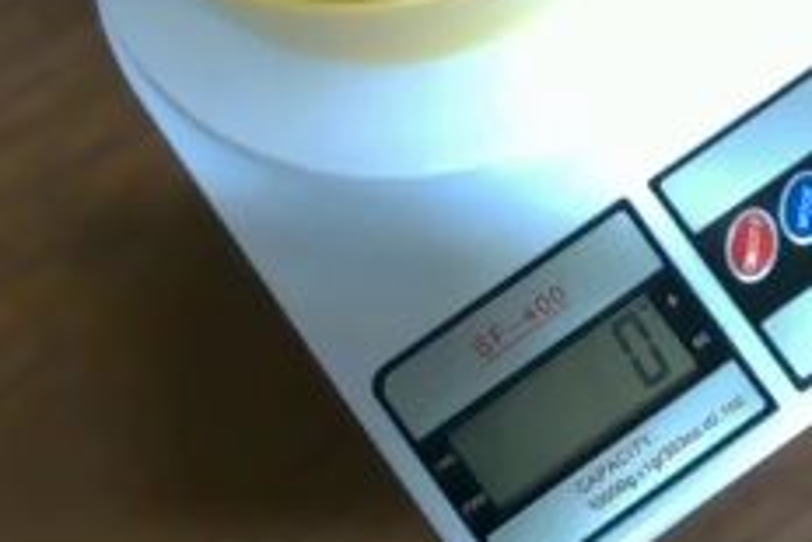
**Question:** what depth is the display at [621, 368] at
Use inches. No need to be exact. Don't use digits.
**Answer:** nine inches

**Question:** how far away is the white scale at [614, 229] from the camera in this shot
Use inches. No need to be exact. Don't use digits.
**Answer:** ten inches

**Question:** longest dimension the display at [621, 368]
Use inches. No need to be exact. Don't use digits.
**Answer:** two inches

